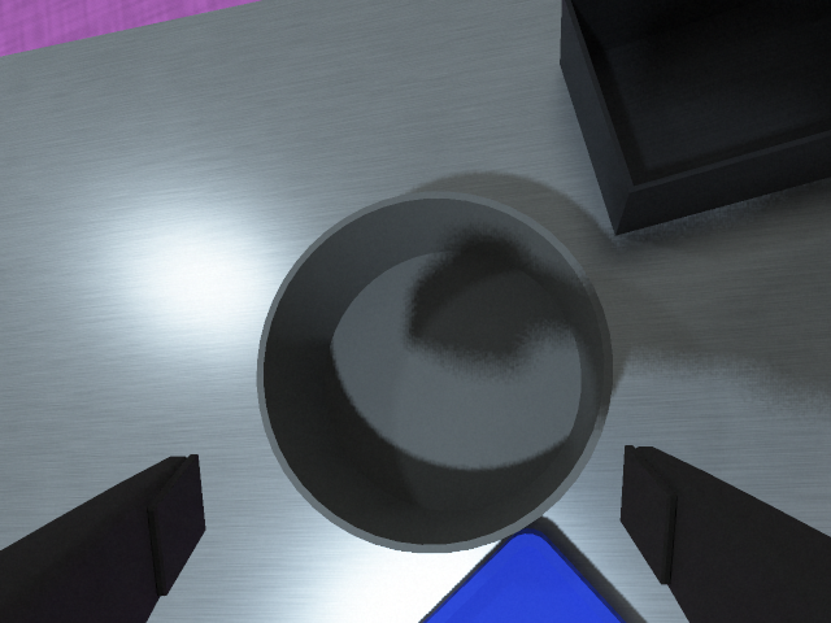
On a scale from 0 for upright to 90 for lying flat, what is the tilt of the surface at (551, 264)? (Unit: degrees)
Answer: 5°
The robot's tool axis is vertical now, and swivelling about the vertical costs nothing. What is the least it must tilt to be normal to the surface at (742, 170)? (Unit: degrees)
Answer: 90°
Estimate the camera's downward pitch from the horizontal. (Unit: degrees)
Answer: 73°
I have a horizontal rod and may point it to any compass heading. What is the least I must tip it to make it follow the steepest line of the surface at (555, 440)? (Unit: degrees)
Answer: 1°
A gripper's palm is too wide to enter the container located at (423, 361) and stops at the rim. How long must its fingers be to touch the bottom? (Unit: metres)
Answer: 0.049 m
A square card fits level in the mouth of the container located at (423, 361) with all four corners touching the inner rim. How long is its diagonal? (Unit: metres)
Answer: 0.116 m
